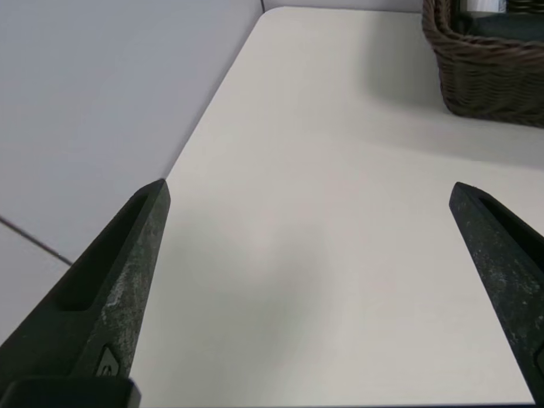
Range to the surface at [480, 53], in centimetres?

The surface at [480, 53] is at a depth of 25.4 cm.

Range to the surface at [94, 298], in centimetres?

The surface at [94, 298] is at a depth of 7.7 cm.

Range to the surface at [476, 382], in centimetres?

The surface at [476, 382] is at a depth of 23.3 cm.

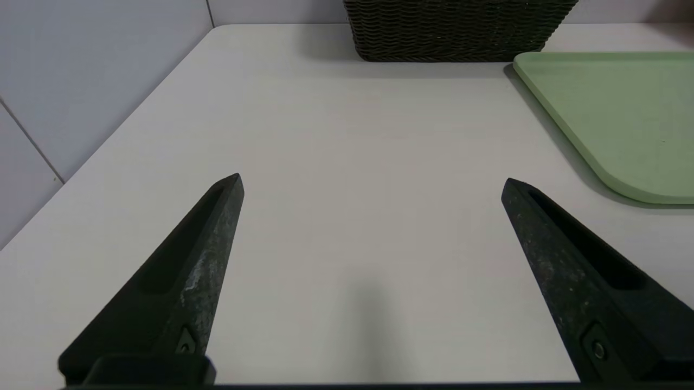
Range to the surface at [444, 254], in centimetres?

The surface at [444, 254] is at a depth of 22.3 cm.

Range to the surface at [162, 320], in centimetres?

The surface at [162, 320] is at a depth of 6.6 cm.

Range to the surface at [405, 196], in centimetres?

The surface at [405, 196] is at a depth of 26.3 cm.

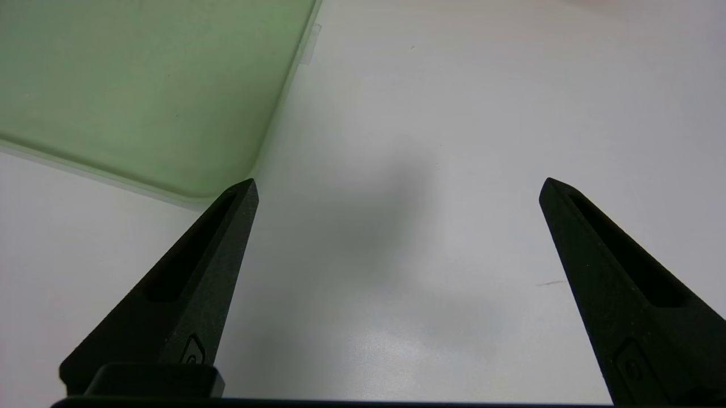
Range to the surface at [157, 20], in centimetres?

The surface at [157, 20] is at a depth of 23.3 cm.

Range to the surface at [672, 338], in centimetres?

The surface at [672, 338] is at a depth of 6.3 cm.

Range to the surface at [458, 176], in centimetres?

The surface at [458, 176] is at a depth of 24.2 cm.

